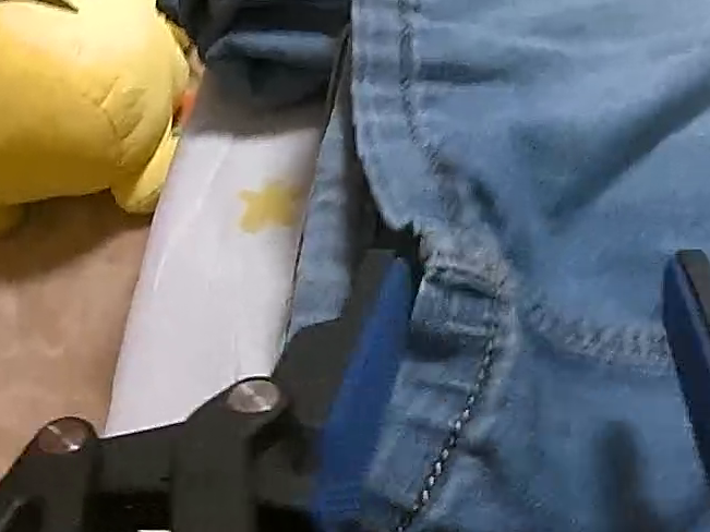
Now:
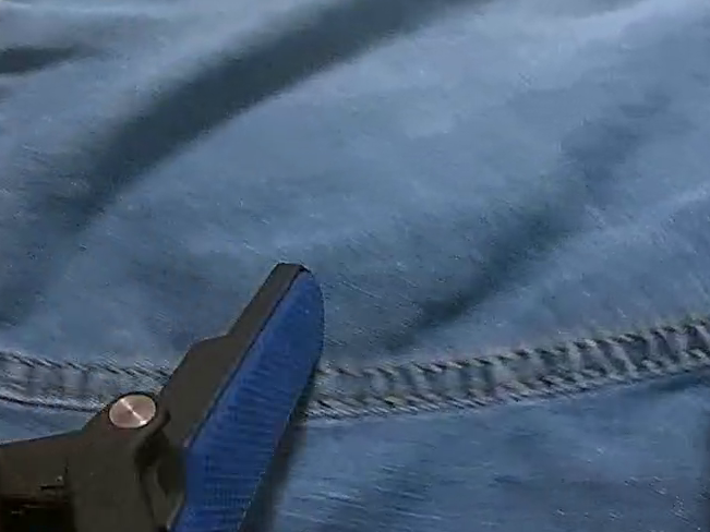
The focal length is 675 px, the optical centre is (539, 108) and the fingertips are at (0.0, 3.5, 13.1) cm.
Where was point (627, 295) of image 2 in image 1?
out of view
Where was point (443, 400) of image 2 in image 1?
out of view
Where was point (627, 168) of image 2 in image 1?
out of view
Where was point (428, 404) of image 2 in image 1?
out of view
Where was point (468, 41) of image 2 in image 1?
out of view
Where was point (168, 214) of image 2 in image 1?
[630, 213]
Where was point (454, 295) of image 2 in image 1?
out of view
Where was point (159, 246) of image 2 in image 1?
[628, 239]
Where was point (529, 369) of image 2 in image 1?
out of view
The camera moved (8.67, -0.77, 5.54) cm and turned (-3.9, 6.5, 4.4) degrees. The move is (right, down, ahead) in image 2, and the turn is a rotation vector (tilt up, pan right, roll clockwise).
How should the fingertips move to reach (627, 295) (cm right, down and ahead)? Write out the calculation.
In image 1: out of view, so can't triangulate
Estimated depth: about 14.5 cm
Right of the camera: about 2.0 cm
Down from the camera: about 4.2 cm
Offset = (right, down, depth) - fingertips = (2.0, 4.2, 14.5) - (0.0, 3.5, 13.1) = (2.0, 0.7, 1.4) cm
Between the fingers? maybe
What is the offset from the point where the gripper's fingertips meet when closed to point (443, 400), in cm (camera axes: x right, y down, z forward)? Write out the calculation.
In image 1: out of view, so can't triangulate
Estimated depth: about 12.4 cm
Right of the camera: about -1.9 cm
Down from the camera: about 5.8 cm
Offset = (right, down, depth) - fingertips = (-1.9, 5.8, 12.4) - (0.0, 3.5, 13.1) = (-1.9, 2.3, -0.7) cm
Between the fingers? no
